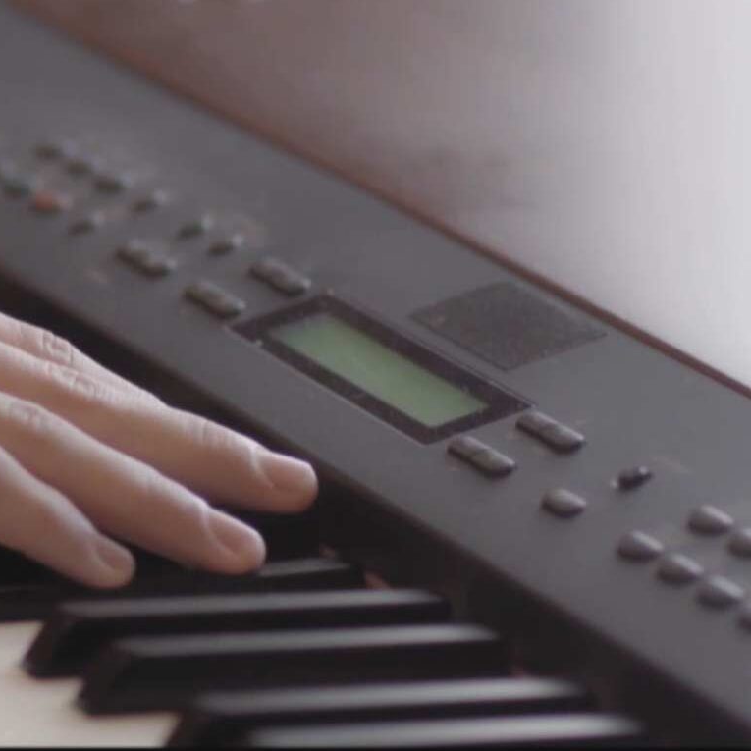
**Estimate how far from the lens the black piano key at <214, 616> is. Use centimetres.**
61.0 cm

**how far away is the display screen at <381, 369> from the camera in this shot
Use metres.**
0.680 m

